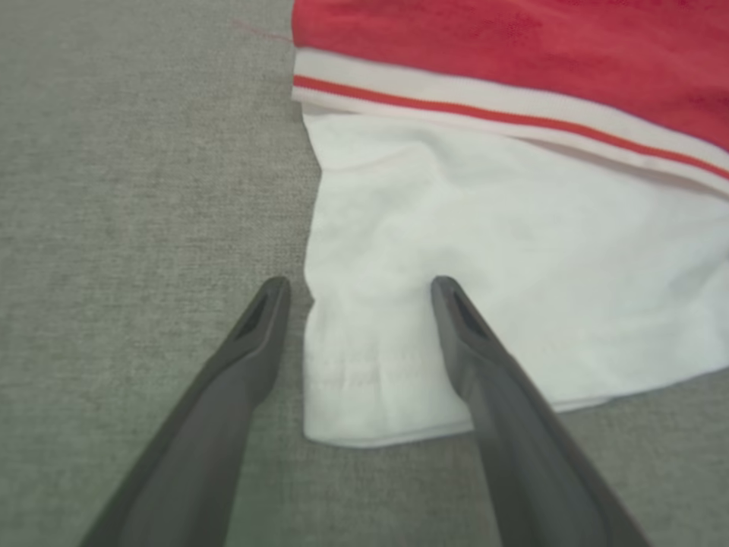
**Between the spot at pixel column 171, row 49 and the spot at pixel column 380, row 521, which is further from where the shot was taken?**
spot at pixel column 171, row 49

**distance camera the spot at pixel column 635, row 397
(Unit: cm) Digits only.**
9.5

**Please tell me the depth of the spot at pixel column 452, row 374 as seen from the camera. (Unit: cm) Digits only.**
8.6

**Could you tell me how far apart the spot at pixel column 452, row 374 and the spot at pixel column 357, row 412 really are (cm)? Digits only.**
2.5

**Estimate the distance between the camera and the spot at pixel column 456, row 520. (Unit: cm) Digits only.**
8.3

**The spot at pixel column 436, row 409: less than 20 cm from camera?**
yes

